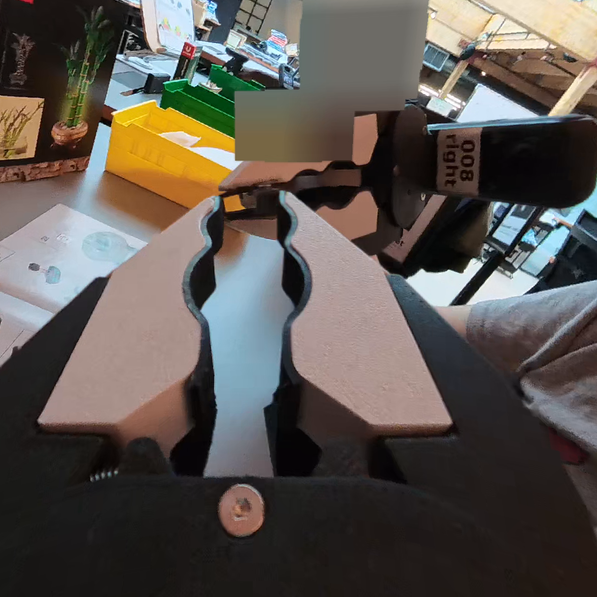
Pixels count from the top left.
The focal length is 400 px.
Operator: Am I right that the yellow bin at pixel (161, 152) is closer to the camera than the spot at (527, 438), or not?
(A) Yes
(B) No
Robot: B
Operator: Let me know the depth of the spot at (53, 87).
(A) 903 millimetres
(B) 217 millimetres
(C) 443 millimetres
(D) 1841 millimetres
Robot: C
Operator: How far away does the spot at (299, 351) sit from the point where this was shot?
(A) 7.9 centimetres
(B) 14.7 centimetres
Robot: A
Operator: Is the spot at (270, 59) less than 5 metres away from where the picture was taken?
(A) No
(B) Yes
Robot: B
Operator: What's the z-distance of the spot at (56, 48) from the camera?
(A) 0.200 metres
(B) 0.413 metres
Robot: B
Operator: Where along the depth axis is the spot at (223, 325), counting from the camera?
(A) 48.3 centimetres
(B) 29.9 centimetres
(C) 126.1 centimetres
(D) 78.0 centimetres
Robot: A
